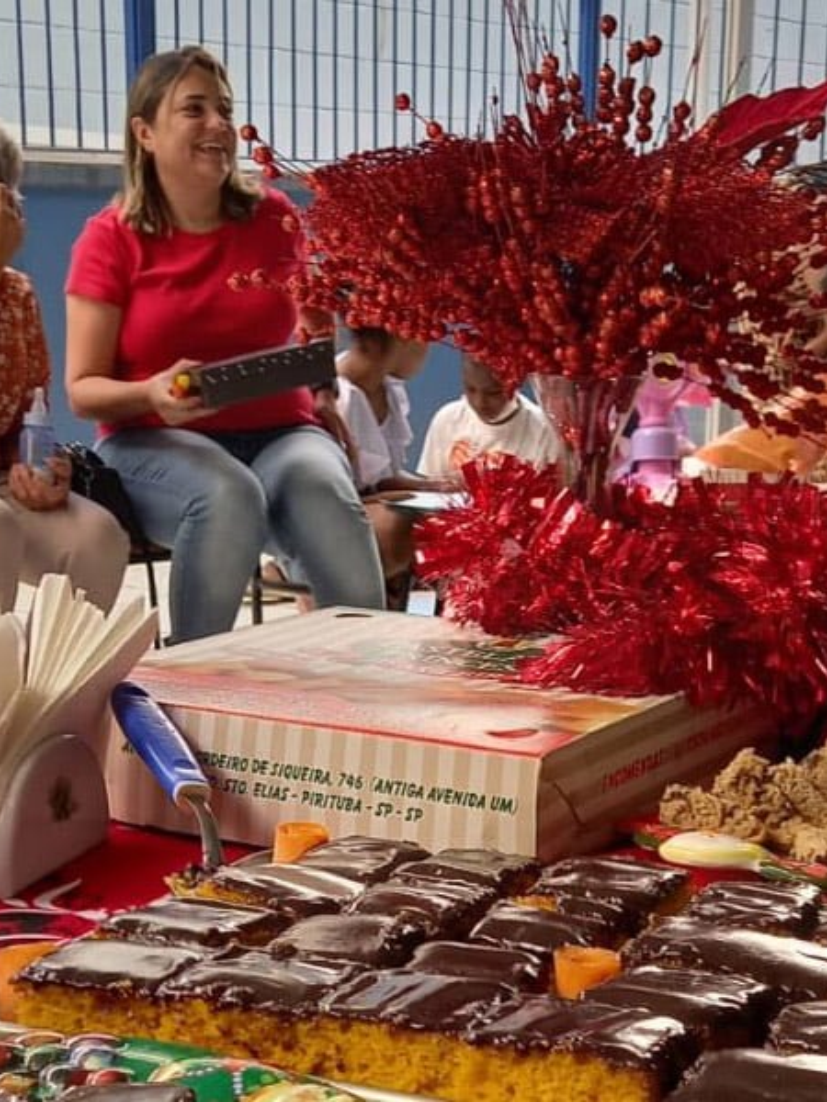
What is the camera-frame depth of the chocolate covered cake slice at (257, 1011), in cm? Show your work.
Edges: (159, 996), (357, 969)
Physical size across the view ≈ 9.2 cm
Apparent size = √((357 − 159)² + (996 − 969)²) = 200 px
Focal length ≈ 1630 px
Distance = focal length × physical size / apparent size = 1630 × 9.2 / 200 = 75.0 cm
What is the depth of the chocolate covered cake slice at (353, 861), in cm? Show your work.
Edges: (293, 863), (429, 853)
Physical size across the view ≈ 7.9 cm
Apparent size = √((429 − 293)² + (863 − 853)²) = 136 px
Distance = focal length × physical size / apparent size = 1630 × 7.9 / 136 = 94.7 cm
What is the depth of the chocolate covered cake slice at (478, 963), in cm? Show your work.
Edges: (414, 951), (550, 975)
Physical size across the view ≈ 6.5 cm
Apparent size = √((550 − 414)² + (975 − 951)²) = 138 px
Distance = focal length × physical size / apparent size = 1630 × 6.5 / 138 = 76.8 cm
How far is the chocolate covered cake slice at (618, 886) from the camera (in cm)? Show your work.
Edges: (541, 871), (688, 897)
Physical size across the view ≈ 8.2 cm
Apparent size = √((688 − 541)² + (897 − 871)²) = 149 px
Distance = focal length × physical size / apparent size = 1630 × 8.2 / 149 = 89.7 cm
